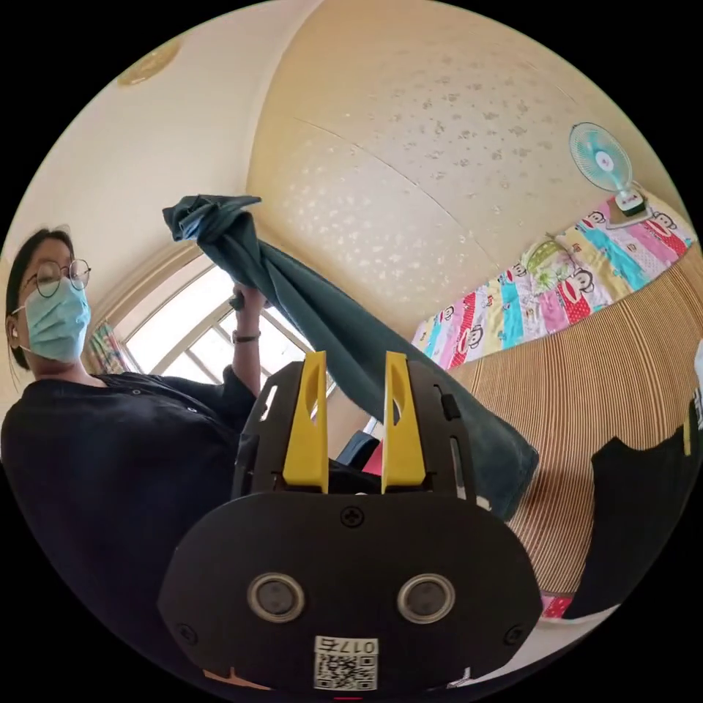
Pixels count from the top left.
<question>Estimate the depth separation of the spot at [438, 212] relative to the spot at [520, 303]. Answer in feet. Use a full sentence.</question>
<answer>The spot at [438, 212] is farther from the camera than the spot at [520, 303] by 1.1 ft.</answer>
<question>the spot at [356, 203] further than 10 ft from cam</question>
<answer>No.</answer>
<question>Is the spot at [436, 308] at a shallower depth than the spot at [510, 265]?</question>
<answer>No.</answer>
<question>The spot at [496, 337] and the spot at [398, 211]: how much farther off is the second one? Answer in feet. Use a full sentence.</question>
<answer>Taking the spot at [496, 337] as the reference, the spot at [398, 211] is farther away by 1.6 ft.</answer>
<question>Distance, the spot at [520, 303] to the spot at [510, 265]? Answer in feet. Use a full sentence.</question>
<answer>The segment joining the spot at [520, 303] and the spot at [510, 265] has a length of 1.9 ft.</answer>
